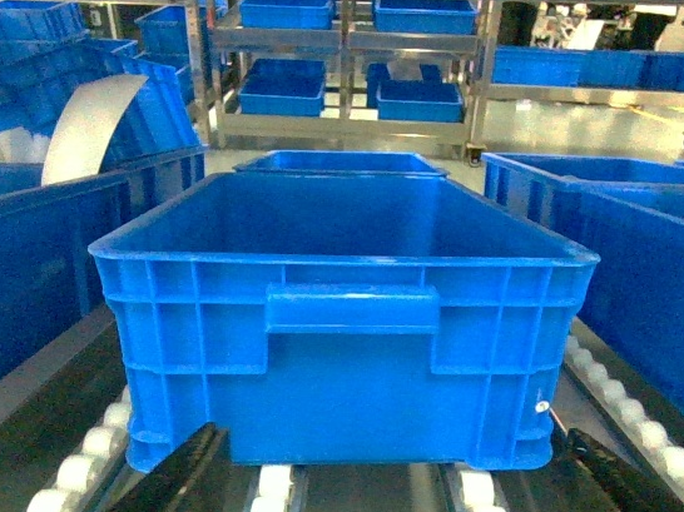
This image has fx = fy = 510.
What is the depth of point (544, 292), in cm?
31.3
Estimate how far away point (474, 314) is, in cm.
31.9
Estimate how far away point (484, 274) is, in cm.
30.8
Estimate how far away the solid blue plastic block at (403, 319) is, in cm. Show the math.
True size ≈ 29.0 cm
Edges: (117, 321), (570, 319)
Size in pixels = √((570 - 117)² + (321 - 319)²) = 453 px
Depth = focal length · true size / size in pixels = 510 · 29.0 / 453 = 32.6 cm
